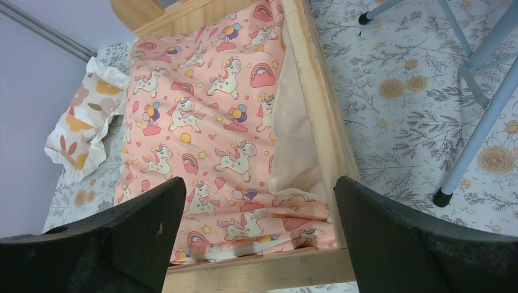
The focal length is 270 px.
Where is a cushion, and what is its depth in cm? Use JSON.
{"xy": [74, 146], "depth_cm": 66.4}
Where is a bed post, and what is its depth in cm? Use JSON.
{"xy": [137, 12], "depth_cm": 54.9}
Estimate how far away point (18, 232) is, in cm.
69.9
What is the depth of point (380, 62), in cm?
47.5
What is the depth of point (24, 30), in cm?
71.8
